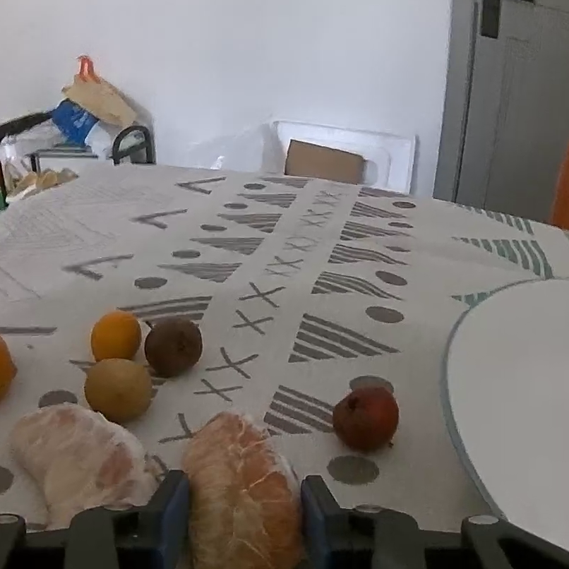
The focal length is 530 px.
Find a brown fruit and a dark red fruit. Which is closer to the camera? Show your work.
Brown fruit: at (174, 346), depth ≈ 22.8 cm
Dark red fruit: at (366, 418), depth ≈ 18.8 cm
Depths: 18.8 < 22.8
Closer to the camera: dark red fruit
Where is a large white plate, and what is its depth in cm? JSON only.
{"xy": [550, 351], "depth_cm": 21.1}
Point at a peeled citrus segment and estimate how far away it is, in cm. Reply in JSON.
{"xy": [244, 493], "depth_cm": 12.6}
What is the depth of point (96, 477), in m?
0.16
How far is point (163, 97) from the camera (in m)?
1.70
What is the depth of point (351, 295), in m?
0.27
